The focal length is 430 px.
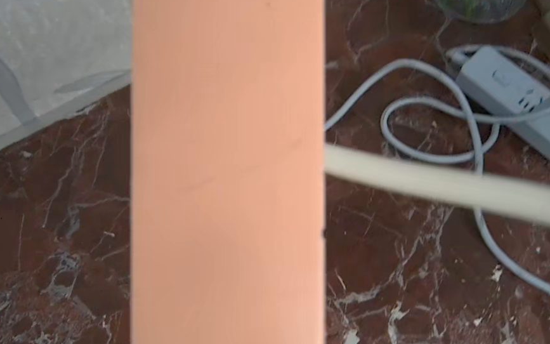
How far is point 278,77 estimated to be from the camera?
6.8 cm

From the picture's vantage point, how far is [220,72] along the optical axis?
0.067m

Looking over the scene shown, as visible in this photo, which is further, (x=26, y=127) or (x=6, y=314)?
(x=26, y=127)

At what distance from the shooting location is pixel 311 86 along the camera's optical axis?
0.069 m

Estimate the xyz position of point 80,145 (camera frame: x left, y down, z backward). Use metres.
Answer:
(0.225, -0.028, -0.472)

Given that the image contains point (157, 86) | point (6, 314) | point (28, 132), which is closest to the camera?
point (157, 86)

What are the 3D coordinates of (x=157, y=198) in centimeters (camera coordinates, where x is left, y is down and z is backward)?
(1.9, 0.4, -6.5)

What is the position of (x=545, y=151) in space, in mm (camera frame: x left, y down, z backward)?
(-280, -18, -480)

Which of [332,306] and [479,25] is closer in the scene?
[332,306]

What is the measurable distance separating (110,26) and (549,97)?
48.6 cm

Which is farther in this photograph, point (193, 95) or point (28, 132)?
point (28, 132)

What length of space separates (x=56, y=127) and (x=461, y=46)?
503 mm

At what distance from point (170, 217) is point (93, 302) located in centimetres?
38.1

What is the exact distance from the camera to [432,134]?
50.4cm

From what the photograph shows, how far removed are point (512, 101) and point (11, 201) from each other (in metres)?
0.548

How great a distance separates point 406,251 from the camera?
436 mm

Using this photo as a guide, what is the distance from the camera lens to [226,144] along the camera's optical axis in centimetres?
6.7

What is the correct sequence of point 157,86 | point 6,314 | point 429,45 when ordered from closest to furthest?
point 157,86 < point 6,314 < point 429,45

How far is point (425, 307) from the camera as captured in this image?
1.349 feet

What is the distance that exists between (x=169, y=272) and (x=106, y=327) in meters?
0.369

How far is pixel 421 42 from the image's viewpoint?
567 mm

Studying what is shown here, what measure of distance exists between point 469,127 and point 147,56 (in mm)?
504

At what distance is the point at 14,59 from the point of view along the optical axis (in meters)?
0.443
